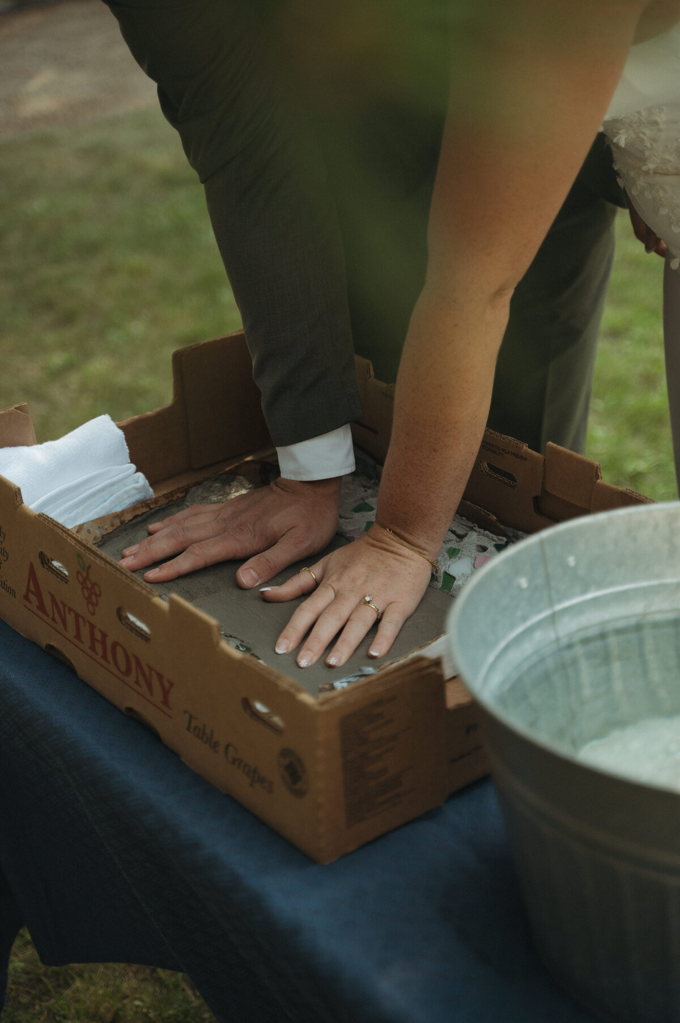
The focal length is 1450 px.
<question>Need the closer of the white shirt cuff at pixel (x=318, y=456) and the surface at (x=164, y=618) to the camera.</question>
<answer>surface at (x=164, y=618)</answer>
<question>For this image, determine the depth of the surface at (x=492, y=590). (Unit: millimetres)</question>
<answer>914</answer>
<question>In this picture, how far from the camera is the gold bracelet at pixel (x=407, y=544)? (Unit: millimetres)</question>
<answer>1210</answer>
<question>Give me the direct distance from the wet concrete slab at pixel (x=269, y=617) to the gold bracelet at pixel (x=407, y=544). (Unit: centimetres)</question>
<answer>13.7</answer>
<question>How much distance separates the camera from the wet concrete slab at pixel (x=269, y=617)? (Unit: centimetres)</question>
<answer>124.3</answer>
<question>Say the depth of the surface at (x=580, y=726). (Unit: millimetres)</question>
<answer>963</answer>
